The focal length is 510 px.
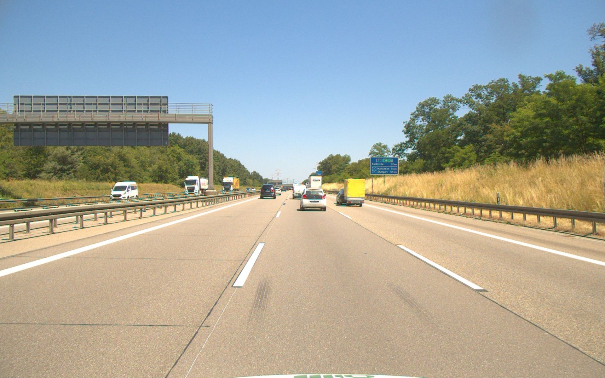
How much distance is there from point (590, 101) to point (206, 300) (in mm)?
40139

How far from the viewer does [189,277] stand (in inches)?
321

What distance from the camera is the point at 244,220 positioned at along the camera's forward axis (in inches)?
853

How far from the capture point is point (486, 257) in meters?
11.2

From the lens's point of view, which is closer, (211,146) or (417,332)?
(417,332)

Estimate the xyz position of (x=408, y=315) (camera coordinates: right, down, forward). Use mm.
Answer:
(1189, 1448, 5981)

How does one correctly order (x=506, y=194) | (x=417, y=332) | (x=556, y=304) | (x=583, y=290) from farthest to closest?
(x=506, y=194), (x=583, y=290), (x=556, y=304), (x=417, y=332)

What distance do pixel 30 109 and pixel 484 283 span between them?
165 ft

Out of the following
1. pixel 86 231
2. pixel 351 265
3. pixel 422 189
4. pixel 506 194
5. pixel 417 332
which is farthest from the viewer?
pixel 422 189

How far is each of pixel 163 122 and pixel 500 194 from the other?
3237cm

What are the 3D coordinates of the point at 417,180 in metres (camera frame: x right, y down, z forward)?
(12.45, -0.58, 57.28)

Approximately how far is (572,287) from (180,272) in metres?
6.29

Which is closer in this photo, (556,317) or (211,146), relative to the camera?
(556,317)

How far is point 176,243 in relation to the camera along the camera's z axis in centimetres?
1300

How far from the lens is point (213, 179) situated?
1876 inches

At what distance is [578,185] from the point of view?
2348 cm

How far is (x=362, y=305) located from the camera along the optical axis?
256 inches

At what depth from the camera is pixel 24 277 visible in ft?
26.2

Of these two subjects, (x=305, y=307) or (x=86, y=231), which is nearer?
(x=305, y=307)

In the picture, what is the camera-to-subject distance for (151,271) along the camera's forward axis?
29.0 ft

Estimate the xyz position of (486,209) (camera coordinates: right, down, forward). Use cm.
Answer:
(1043, 134, 2968)

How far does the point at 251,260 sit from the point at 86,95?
43872 millimetres

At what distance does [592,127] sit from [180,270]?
37.5m
